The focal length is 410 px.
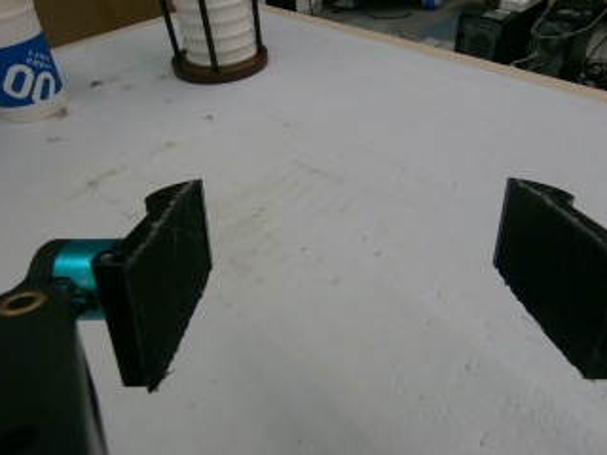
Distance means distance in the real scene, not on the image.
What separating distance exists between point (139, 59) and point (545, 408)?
525 mm

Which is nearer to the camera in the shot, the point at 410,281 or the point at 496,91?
the point at 410,281

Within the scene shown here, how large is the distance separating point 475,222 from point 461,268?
41 millimetres

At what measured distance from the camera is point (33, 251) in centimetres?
26.5

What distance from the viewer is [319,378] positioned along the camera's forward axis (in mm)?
189

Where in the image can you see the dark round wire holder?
(217, 57)

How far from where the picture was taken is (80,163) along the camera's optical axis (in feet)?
1.104

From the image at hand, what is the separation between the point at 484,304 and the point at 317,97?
0.261 meters

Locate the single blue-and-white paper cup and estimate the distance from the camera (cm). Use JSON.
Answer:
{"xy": [4, 61], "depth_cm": 35.8}

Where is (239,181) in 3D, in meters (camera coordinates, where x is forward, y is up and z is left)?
(0.304, 0.034, 0.046)

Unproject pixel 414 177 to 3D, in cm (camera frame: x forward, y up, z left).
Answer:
(29.3, 3.6, -8.0)

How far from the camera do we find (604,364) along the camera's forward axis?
0.074 meters

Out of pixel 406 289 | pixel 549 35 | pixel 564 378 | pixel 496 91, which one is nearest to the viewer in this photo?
pixel 564 378

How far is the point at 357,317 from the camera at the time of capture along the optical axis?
8.29 inches

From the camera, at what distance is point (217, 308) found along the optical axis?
22.2 centimetres

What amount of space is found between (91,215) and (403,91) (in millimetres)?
290

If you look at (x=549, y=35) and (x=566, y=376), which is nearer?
(x=566, y=376)

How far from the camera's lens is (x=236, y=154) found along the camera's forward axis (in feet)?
1.083

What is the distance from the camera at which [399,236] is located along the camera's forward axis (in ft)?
0.822
